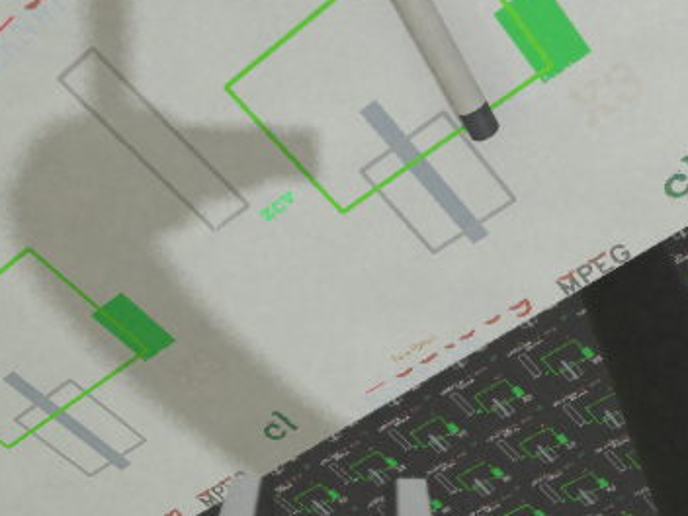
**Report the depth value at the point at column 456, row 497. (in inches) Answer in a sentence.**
It's about 68.8 inches away.

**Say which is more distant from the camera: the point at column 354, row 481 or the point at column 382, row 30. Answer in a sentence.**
I'd go with the point at column 354, row 481.

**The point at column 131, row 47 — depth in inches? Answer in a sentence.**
The camera is 11.6 inches from the point at column 131, row 47.

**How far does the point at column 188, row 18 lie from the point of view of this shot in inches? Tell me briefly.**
About 11.3 inches from the camera.

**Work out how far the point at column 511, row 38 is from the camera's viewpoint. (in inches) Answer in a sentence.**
It's roughly 11.1 inches from the lens.

